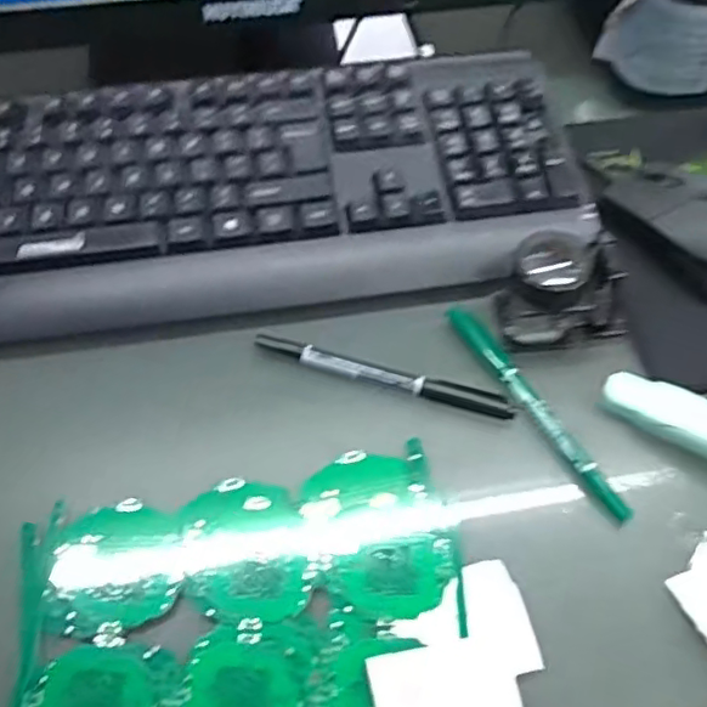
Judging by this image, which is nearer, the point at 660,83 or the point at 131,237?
the point at 131,237

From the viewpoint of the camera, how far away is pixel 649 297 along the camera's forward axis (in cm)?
40.2

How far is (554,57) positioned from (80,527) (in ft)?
1.473

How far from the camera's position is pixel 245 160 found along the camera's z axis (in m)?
0.402

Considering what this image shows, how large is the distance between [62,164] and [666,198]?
1.126 feet

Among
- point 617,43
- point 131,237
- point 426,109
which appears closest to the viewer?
point 131,237

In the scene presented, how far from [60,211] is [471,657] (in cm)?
31.0

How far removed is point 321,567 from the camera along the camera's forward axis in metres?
0.306

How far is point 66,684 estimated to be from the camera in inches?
11.03

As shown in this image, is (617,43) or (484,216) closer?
(484,216)

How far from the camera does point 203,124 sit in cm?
41.2

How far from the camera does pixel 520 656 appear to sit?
28.4 centimetres

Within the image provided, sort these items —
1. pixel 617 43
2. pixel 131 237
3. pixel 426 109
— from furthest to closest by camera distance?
1. pixel 617 43
2. pixel 426 109
3. pixel 131 237

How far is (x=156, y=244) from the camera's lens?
0.380m

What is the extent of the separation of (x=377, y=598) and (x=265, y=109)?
28.4 cm

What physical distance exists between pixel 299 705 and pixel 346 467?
0.348 feet

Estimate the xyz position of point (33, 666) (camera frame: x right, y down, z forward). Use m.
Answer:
(-0.131, 0.129, 0.284)

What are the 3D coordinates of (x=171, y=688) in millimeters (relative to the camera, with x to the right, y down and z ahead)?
(-74, 137, 280)

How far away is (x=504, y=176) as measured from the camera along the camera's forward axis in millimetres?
403

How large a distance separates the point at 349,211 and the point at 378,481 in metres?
0.154

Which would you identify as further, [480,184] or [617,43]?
[617,43]

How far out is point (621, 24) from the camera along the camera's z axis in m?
0.458

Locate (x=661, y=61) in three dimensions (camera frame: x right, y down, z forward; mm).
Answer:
(203, -190, 458)
